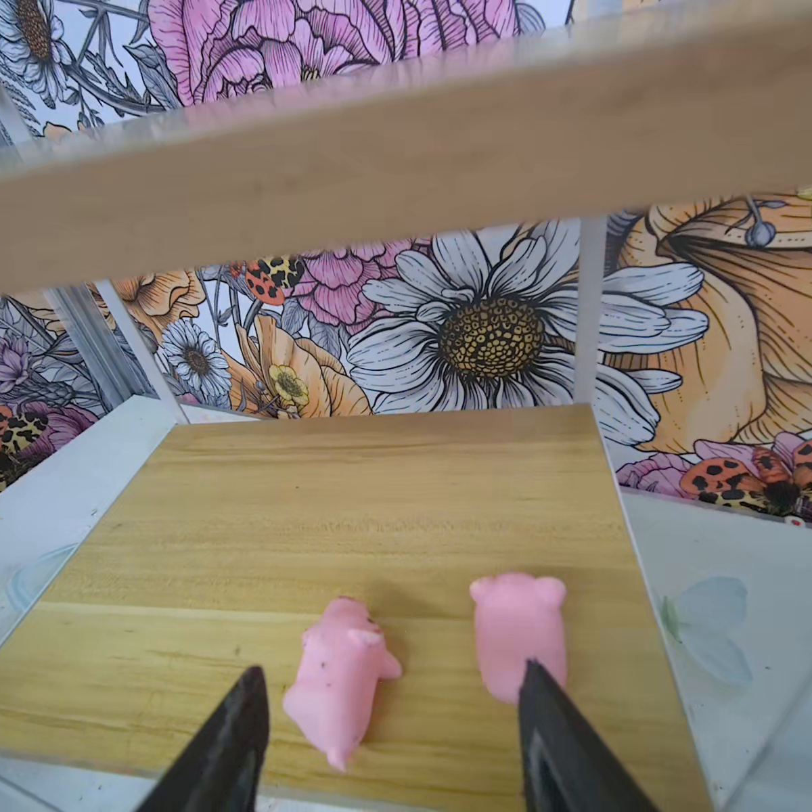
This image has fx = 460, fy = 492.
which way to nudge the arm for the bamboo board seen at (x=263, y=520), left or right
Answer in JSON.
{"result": "left"}
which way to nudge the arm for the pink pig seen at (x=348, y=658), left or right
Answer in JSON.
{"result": "left"}
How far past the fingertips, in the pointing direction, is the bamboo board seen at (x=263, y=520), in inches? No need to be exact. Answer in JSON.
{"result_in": 6}
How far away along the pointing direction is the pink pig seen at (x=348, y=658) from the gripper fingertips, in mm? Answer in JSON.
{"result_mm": 45}
